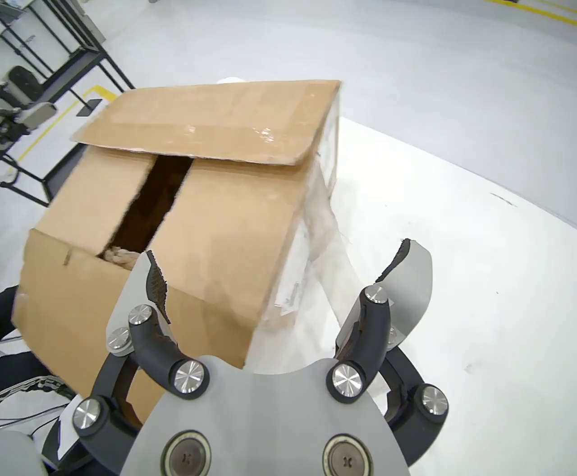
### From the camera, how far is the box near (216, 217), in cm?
18.3 cm.

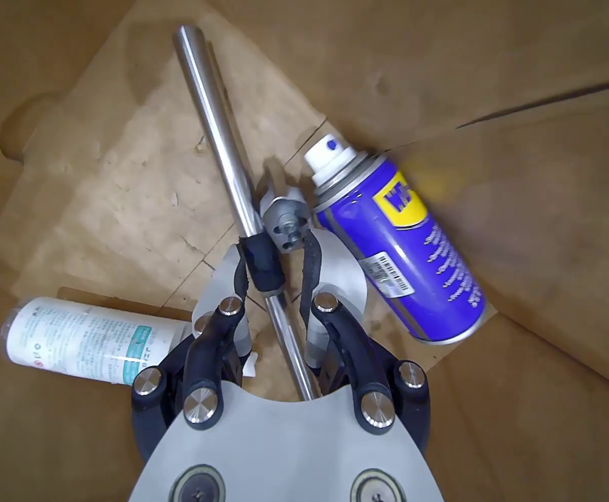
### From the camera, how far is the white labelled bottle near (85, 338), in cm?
12.8 cm.

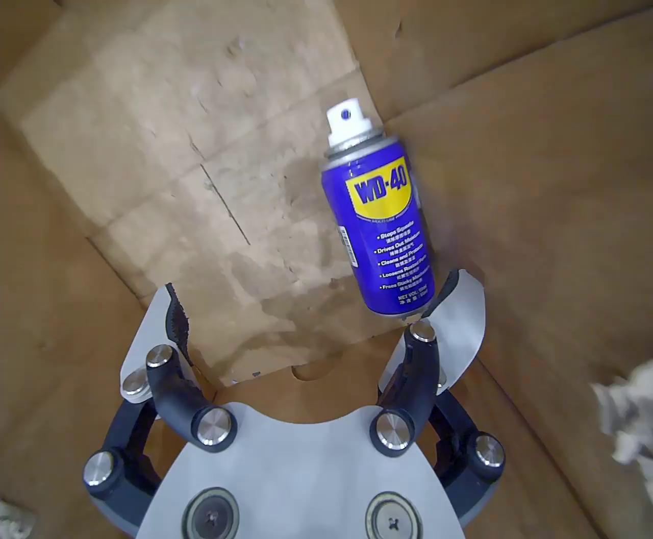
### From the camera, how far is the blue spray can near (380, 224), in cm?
12.0 cm.

